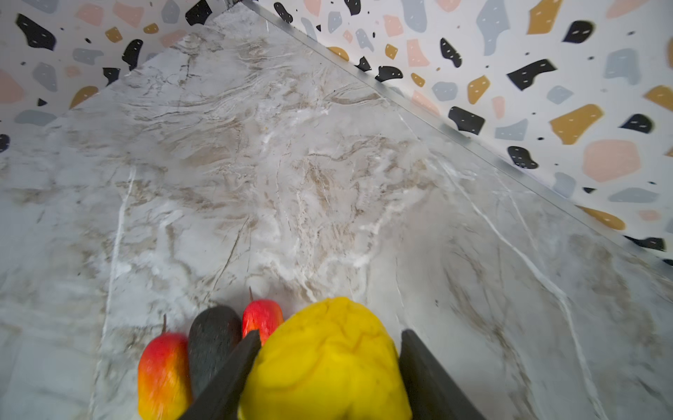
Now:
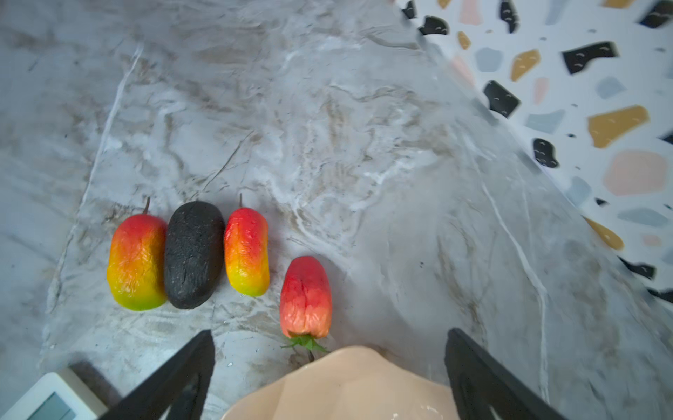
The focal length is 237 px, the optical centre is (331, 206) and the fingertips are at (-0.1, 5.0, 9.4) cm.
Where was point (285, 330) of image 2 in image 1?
out of view
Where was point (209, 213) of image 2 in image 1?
[224, 317]
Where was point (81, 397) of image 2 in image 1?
out of view
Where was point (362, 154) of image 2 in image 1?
[353, 210]
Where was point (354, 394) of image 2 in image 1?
out of view
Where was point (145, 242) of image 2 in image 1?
[169, 364]
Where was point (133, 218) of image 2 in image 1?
[154, 343]
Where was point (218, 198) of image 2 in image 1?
[229, 293]
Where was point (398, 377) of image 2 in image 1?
out of view
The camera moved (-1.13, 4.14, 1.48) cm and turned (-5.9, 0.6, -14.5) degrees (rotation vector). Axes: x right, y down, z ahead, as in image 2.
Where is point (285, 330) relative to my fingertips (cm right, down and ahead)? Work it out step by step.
In image 1: out of view, so can't triangulate
Depth ≈ 20.5 cm
Right of the camera ≈ -4.0 cm
Down from the camera ≈ 10.0 cm
Offset = (right, down, depth) - fingertips = (-4.0, 10.0, 20.5) - (-0.1, 5.0, 9.4) = (-3.9, 5.0, 11.1) cm
Is that point where the fingertips would close? no
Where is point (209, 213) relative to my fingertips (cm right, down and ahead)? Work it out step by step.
In image 1: (224, 317)
Lens distortion: small, but non-square pixels can throw off triangulation
Depth ≈ 22.1 cm
Right of the camera = (x - centre x) · depth / focal length = (209 - 331) · 22.1 / 237 = -11.4 cm
Down from the camera = (y - centre y) · depth / focal length = (213 - 206) · 22.1 / 237 = 0.7 cm
Offset = (right, down, depth) - fingertips = (-11.4, 0.7, 22.1) - (-0.1, 5.0, 9.4) = (-11.3, -4.3, 12.7) cm
Is that point where the fingertips would close? no
